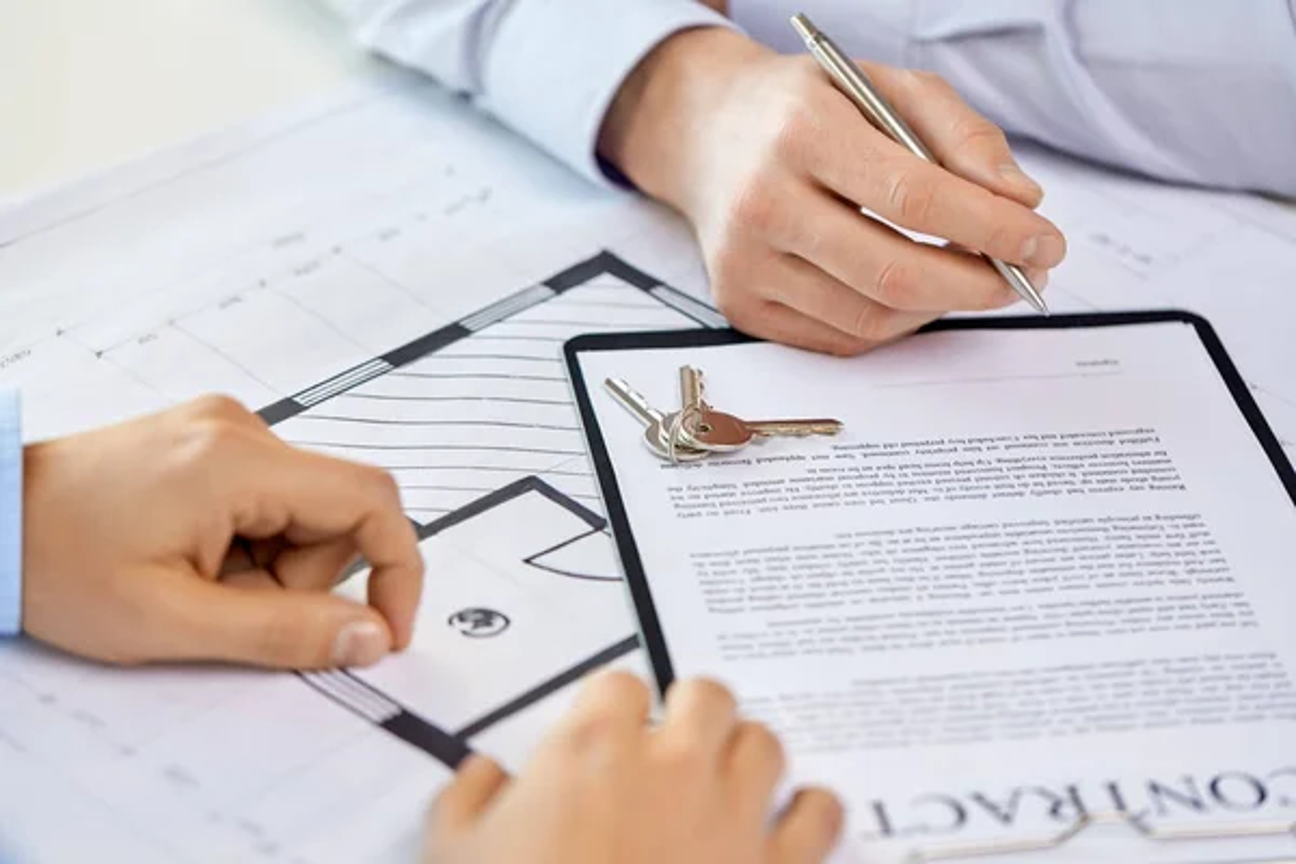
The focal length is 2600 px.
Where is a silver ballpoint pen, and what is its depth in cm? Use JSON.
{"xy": [891, 128], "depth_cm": 88.3}
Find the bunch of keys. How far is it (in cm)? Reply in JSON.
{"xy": [705, 422], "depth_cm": 83.7}
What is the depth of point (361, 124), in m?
0.993
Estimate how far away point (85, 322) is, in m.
0.885
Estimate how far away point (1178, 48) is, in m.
0.964
